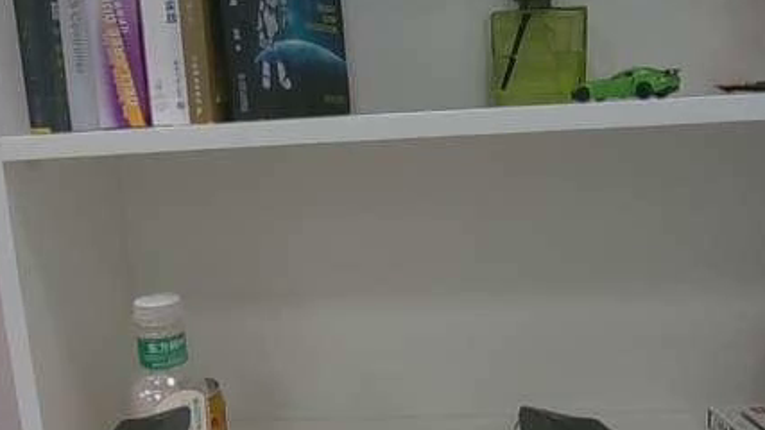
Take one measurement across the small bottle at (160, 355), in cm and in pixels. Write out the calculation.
Actual size ≈ 3.7 cm
Edges: (138, 355), (187, 355)
Size in the image = 187 - 138 = 49 px
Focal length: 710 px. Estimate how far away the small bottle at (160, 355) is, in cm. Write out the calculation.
Depth = focal length × actual size / size in the image = 710 × 3.7 / 49 = 53.6 cm
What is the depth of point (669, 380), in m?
0.737
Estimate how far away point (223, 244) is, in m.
0.743
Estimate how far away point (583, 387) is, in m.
0.745
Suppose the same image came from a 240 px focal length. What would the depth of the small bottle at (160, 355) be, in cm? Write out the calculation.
Depth = focal length × actual size / size in the image = 240 × 3.7 / 49 = 18.1 cm
